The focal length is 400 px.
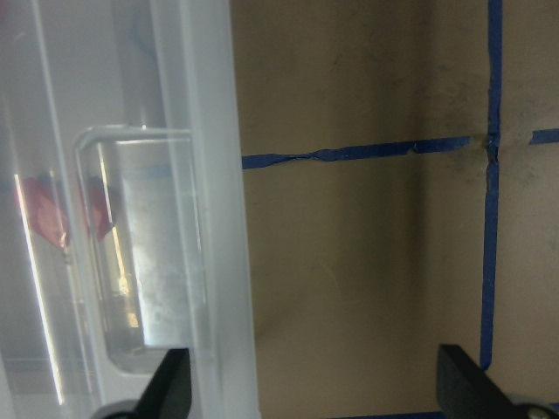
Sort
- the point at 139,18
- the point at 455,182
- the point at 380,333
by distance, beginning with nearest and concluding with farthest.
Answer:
the point at 139,18 < the point at 455,182 < the point at 380,333

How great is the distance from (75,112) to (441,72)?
271 millimetres

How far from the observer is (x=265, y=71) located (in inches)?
11.69

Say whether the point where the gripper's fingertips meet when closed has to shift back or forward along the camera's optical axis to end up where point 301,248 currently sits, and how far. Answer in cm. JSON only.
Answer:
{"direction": "forward", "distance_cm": 16.7}

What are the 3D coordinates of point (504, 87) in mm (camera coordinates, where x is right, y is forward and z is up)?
(162, 296, 88)

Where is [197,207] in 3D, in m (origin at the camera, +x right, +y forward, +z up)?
(-0.066, 0.306, 0.000)

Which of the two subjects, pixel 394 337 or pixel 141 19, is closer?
pixel 141 19

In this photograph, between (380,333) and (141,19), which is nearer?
(141,19)

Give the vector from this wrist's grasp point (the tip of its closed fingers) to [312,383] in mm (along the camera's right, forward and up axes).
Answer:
(13, 194, -95)

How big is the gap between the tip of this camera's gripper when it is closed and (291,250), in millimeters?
169

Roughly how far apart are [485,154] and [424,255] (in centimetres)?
9.0

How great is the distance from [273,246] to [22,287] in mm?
213

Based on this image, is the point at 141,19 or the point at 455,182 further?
the point at 455,182

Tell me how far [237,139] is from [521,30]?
8.64 inches

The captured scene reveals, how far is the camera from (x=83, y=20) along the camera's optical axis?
0.287 metres

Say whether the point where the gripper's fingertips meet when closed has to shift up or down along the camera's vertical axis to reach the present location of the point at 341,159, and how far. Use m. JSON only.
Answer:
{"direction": "up", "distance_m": 0.097}

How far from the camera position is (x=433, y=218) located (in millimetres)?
319

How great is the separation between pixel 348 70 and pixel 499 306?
23.0 centimetres

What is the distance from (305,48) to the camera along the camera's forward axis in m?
0.293

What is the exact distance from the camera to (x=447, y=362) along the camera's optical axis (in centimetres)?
13.6

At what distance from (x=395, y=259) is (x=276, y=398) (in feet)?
0.535

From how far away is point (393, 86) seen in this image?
297 mm

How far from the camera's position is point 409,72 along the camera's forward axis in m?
0.295

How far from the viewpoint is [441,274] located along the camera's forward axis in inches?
12.97

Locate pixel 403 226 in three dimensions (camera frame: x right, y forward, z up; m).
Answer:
(0.094, 0.321, -0.016)

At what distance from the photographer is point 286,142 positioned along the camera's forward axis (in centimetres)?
30.8

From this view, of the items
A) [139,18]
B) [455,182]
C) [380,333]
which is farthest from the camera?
[380,333]
